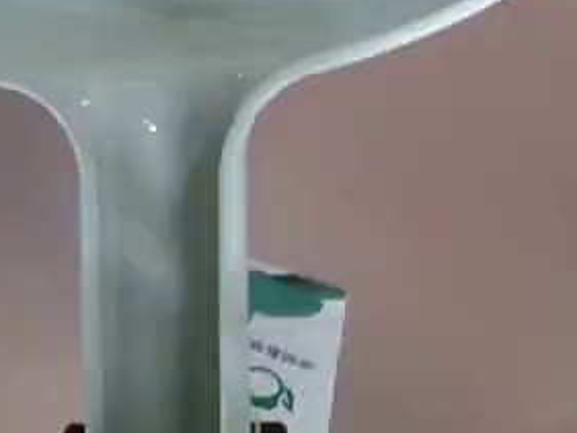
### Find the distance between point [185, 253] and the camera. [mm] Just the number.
142

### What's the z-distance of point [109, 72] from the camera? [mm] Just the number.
147

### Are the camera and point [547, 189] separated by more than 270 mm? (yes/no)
Yes.

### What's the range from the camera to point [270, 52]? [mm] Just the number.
154

